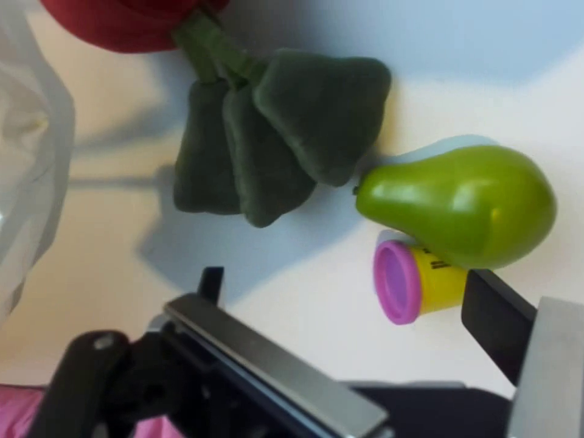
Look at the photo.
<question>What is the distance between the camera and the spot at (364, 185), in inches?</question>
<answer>Roughly 10.0 in.</answer>
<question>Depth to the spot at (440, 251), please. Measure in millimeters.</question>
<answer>Roughly 247 mm.</answer>
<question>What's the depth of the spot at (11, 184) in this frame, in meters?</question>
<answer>Roughly 0.182 m.</answer>
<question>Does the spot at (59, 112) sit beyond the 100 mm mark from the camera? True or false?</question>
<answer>True.</answer>
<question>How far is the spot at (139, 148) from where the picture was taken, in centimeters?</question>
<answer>Roughly 24.5 cm.</answer>
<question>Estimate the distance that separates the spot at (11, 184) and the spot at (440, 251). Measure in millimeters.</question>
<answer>Roughly 211 mm.</answer>
